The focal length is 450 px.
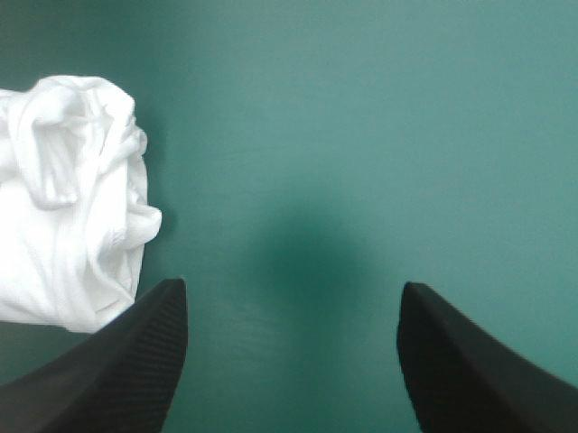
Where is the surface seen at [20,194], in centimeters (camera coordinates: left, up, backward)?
(11.7, 0.1, -19.7)

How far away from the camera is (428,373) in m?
0.100

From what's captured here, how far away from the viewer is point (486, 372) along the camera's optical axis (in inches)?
3.06

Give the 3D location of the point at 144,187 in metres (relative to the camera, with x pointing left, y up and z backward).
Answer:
(0.077, 0.005, -0.242)

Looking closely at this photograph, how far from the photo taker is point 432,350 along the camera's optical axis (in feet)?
0.321

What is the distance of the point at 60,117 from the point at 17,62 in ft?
0.349

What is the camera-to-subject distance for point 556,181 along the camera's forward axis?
0.783ft

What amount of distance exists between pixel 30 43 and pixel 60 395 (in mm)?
246

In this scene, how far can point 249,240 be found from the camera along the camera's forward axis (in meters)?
0.244

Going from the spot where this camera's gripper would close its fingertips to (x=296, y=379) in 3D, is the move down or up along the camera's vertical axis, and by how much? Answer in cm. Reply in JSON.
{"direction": "down", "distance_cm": 6.6}

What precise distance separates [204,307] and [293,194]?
0.257 ft

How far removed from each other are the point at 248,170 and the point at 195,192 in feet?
0.104

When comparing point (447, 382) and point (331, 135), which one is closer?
point (447, 382)

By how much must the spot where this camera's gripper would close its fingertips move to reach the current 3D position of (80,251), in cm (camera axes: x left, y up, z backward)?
(9.2, 0.8, -7.5)

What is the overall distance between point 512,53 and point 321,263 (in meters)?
0.153

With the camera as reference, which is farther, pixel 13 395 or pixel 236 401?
pixel 236 401

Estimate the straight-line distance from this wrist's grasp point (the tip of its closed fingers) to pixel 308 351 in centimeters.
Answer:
12.8

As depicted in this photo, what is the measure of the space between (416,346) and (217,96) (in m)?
0.182

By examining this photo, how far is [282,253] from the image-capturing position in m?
0.243

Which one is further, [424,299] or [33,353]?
[33,353]

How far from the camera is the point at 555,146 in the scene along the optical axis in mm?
240

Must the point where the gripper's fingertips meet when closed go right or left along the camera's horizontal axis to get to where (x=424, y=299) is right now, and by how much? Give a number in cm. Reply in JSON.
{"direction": "right", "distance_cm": 3.1}

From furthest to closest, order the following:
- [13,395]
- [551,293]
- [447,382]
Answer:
[551,293] → [447,382] → [13,395]

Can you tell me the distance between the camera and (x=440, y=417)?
0.308 ft

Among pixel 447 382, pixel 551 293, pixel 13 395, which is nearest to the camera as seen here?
pixel 13 395

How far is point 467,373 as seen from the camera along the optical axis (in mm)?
81

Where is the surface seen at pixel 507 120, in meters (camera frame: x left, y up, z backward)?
(-0.117, 0.040, -0.241)
